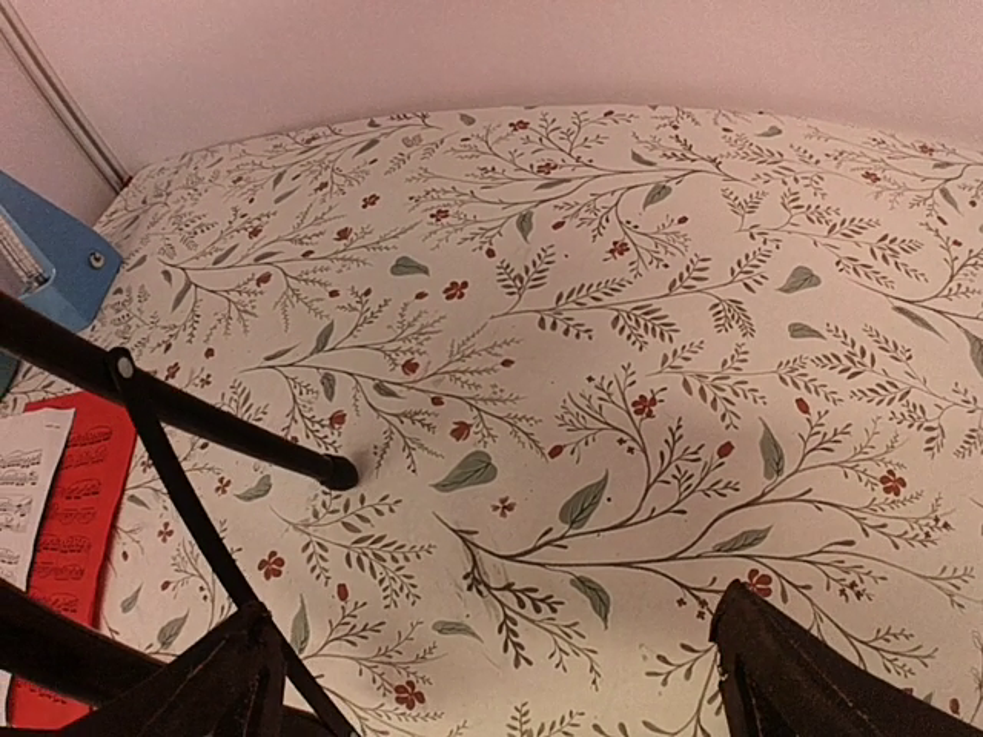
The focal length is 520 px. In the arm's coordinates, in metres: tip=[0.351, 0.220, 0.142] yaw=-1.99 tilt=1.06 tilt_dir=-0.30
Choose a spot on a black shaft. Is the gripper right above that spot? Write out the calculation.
Black shaft: at (36, 338)
Where the gripper would land: (565, 659)
Error right in the picture ≈ -0.117 m
Error up in the picture ≈ 0.058 m
Picture right, in the arm's axes = (cos(yaw), sin(yaw)) = (cos(-1.99), sin(-1.99)) = (-0.407, -0.913)
Picture up, in the arm's axes = (-sin(yaw), cos(yaw)) = (0.913, -0.407)
Move = error right × picture right + error up × picture up = -0.117 × (-0.407, -0.913) + 0.058 × (0.913, -0.407) = (0.101, 0.083) m
New position = tip + move = (0.351, 0.220) + (0.101, 0.083) = (0.452, 0.303) m
Distance to move = √(0.101² + 0.083²) = 0.131 m
Lined up (within 0.02 m)? 0.131 ≥ 0.02, so no
